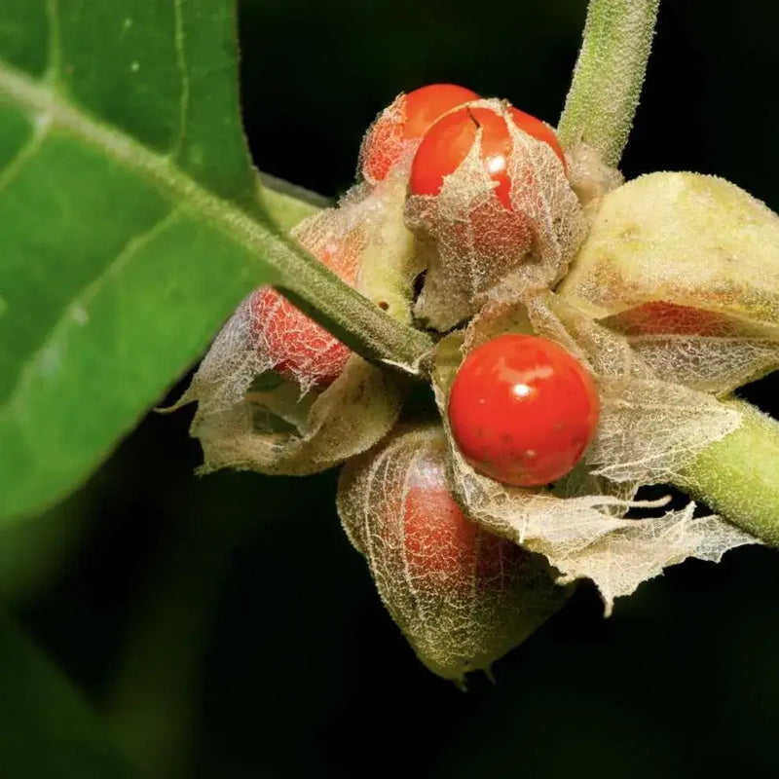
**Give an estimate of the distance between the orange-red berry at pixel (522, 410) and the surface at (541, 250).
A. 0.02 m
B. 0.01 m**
B

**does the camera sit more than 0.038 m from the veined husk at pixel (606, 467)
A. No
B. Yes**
B

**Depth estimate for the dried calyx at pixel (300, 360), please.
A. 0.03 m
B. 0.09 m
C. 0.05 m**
B

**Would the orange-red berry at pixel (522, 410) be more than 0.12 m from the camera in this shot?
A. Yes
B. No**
B

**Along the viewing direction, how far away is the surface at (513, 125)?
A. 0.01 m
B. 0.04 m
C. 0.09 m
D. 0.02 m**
C

